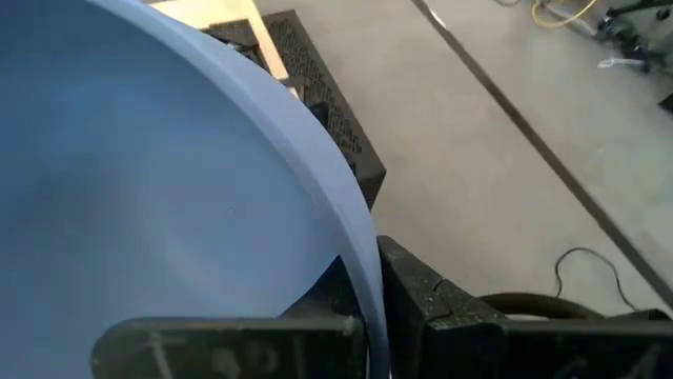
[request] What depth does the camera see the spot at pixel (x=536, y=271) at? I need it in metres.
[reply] about 1.282 metres
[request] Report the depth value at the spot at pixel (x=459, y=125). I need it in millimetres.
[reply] about 1656 millimetres
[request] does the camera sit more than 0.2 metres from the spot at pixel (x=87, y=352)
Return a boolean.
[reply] false
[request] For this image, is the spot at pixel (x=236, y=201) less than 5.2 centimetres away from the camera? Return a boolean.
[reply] false
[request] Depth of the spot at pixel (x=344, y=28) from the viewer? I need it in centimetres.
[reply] about 194.5 centimetres
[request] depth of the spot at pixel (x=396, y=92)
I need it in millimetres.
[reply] about 1730 millimetres
